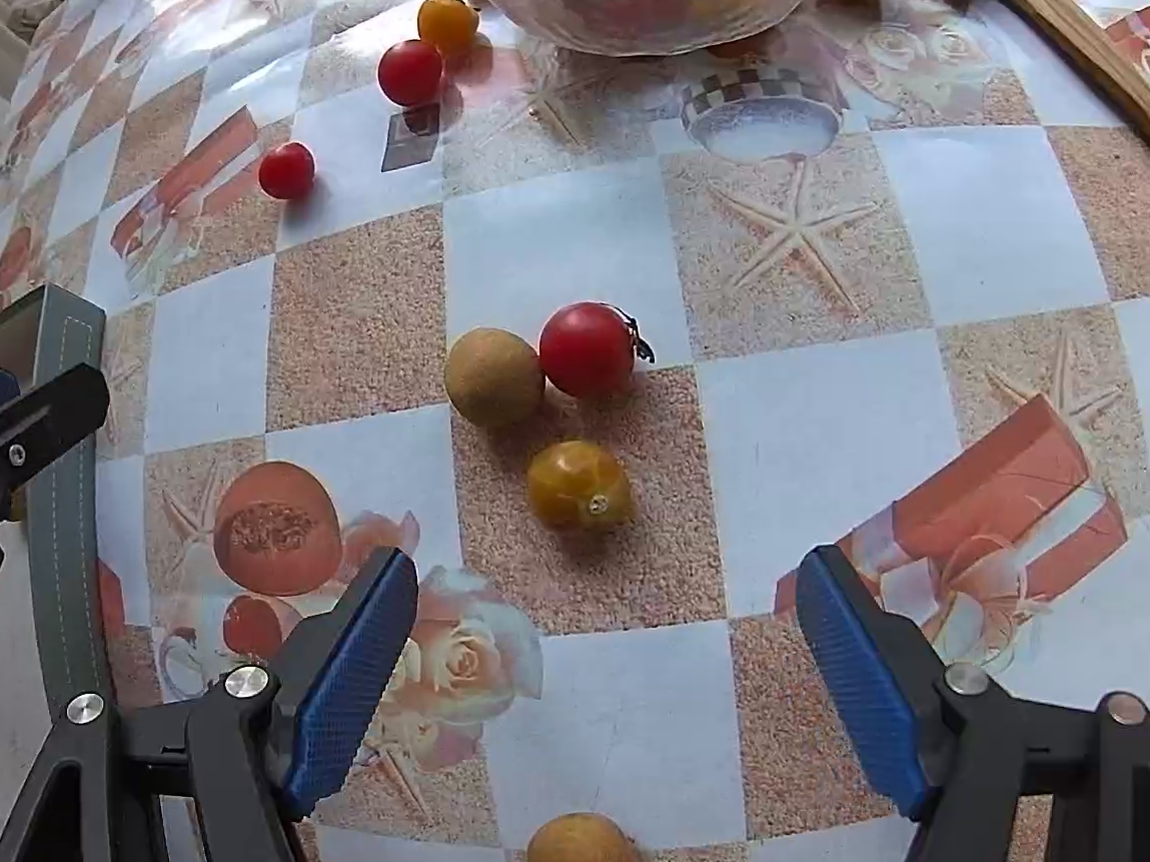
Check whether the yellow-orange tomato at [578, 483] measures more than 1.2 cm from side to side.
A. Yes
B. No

A

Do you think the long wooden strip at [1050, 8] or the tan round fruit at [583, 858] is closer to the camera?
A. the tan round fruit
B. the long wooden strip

A

